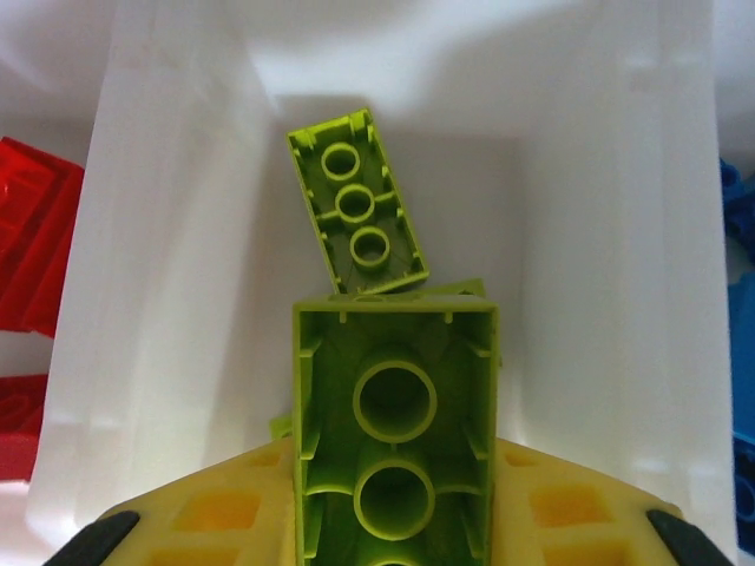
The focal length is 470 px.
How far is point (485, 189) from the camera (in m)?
0.181
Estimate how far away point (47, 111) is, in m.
0.174
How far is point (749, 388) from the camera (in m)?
0.112
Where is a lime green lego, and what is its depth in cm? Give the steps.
Pixel: (352, 195)
Edges: (312, 221), (399, 192)
Size in the image = √((399 - 312)² + (221 - 192)²) = 92 px
True size ≈ 3.1 cm
Distance = focal length × true size / size in the image = 470 × 3.1 / 92 = 15.8 cm
